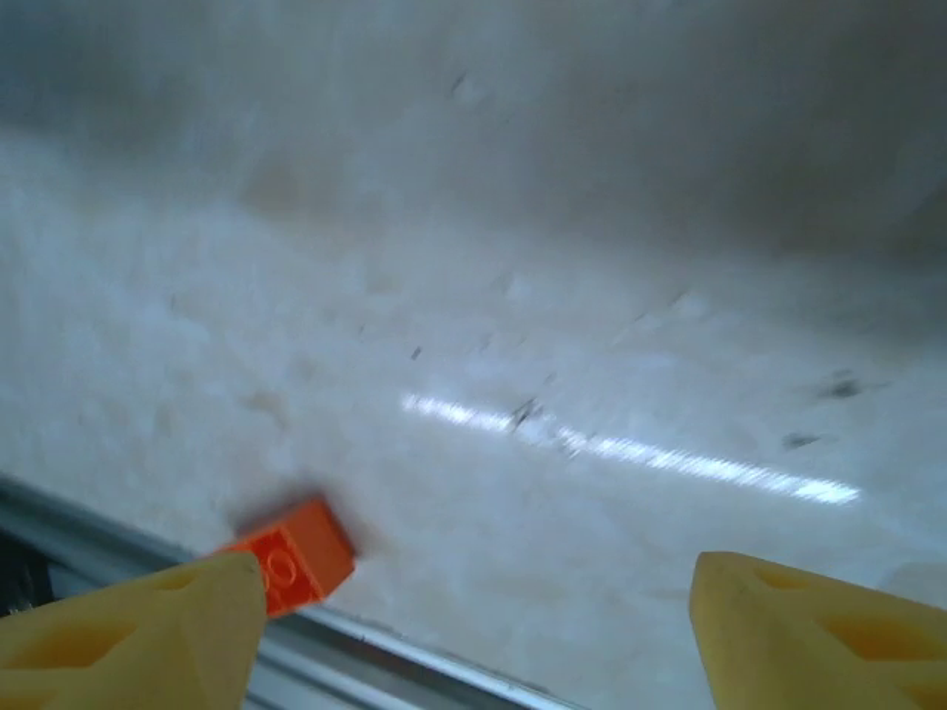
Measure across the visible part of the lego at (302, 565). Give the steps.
Physical size ≈ 3.4 cm
Edge pixels: (274, 518), (323, 600)
Size in the image = √((323 - 274)² + (600 - 518)²) = 96 px
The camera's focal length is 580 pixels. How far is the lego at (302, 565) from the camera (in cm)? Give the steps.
Depth = focal length × physical size / size in the image = 580 × 3.4 / 96 = 20.5 cm
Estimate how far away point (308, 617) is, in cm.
25.3
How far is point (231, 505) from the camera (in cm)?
24.9
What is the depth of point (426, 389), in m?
0.190
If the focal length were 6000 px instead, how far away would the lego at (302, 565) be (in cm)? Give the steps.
Depth = focal length × physical size / size in the image = 6000 × 3.4 / 96 = 212.5 cm
